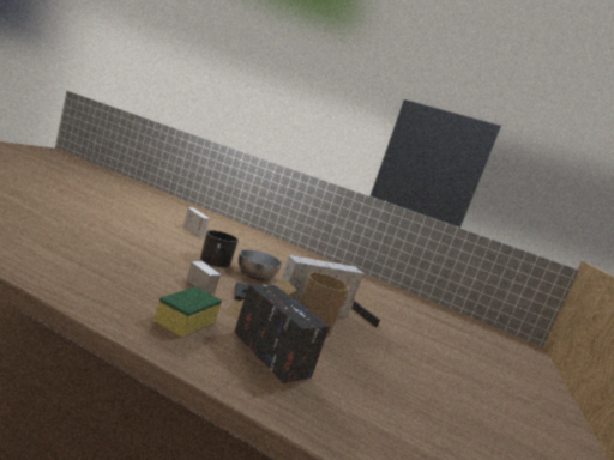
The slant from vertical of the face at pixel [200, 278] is 1°.
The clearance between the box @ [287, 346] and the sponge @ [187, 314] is 3.7 centimeters.
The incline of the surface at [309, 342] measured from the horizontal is 90°.
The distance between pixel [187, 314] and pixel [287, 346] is 14.9 centimeters.
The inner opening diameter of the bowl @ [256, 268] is 9.7 centimeters.
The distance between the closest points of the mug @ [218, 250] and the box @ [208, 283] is 6.9 centimeters.
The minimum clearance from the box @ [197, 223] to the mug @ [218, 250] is 13.4 centimeters.
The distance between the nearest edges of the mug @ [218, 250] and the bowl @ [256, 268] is 1.2 centimeters.
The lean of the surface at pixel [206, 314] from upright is 1°.
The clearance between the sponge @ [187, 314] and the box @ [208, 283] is 7.3 centimeters.
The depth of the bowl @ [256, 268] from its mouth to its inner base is 3.8 centimeters.
